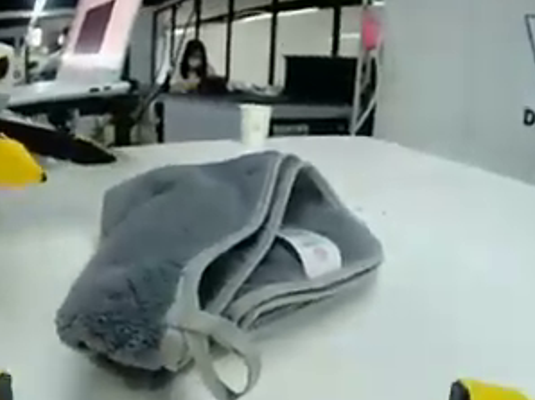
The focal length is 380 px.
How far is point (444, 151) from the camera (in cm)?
235.7
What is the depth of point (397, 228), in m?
0.395
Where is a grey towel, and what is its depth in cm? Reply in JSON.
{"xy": [210, 248], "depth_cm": 18.3}
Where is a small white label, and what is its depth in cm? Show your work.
Position in the image: (318, 255)
Endpoints: (298, 227), (329, 272)
Apparent span = √((329 - 298)² + (272 - 227)²) = 55 px
Physical span ≈ 3.5 cm
Depth = focal length × physical span / apparent span = 380 × 3.5 / 55 = 24.2 cm
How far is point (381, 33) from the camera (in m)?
2.450
